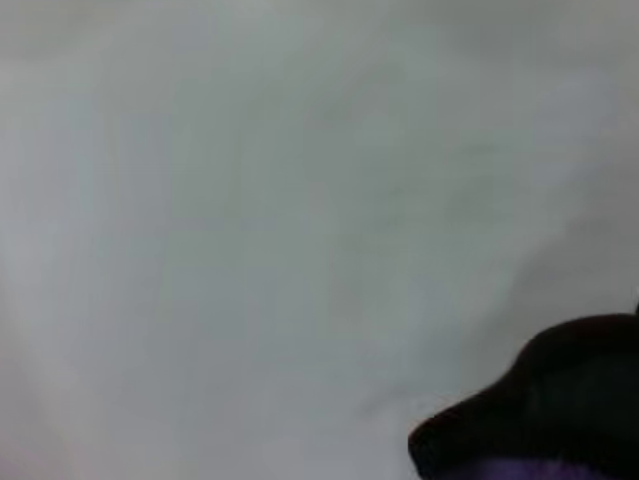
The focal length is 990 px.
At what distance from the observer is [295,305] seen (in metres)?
0.30

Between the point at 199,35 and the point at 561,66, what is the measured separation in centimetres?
11.8

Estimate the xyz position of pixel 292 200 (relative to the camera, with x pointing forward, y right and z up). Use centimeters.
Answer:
(30.5, -0.8, 1.2)

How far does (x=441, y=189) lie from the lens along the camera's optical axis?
0.29 m

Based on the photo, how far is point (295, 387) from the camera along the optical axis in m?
0.29

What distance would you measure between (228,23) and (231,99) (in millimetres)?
26

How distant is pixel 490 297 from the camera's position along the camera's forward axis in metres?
0.28

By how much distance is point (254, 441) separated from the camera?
0.953ft

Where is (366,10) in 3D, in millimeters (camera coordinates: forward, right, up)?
(309, 15, 72)

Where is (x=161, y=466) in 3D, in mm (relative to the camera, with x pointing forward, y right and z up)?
(299, -47, -67)

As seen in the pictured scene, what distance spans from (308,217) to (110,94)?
85mm

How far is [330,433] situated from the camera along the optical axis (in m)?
0.28

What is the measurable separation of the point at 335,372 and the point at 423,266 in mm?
40

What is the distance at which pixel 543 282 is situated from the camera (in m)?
0.27

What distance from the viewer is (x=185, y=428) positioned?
0.30 m

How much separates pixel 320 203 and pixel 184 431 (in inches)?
3.13

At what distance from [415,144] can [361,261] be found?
3.8cm

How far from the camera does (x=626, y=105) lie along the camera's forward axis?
276mm
